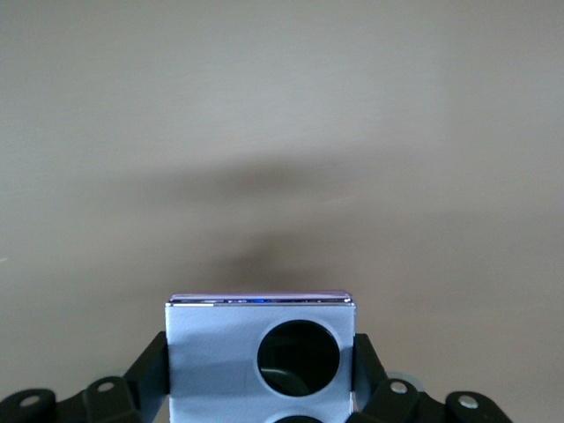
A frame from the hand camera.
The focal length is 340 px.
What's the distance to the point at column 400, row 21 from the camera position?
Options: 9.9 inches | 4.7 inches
9.9 inches
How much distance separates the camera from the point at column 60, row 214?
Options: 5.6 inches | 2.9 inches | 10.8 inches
10.8 inches
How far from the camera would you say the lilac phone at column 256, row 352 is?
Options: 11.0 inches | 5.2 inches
5.2 inches
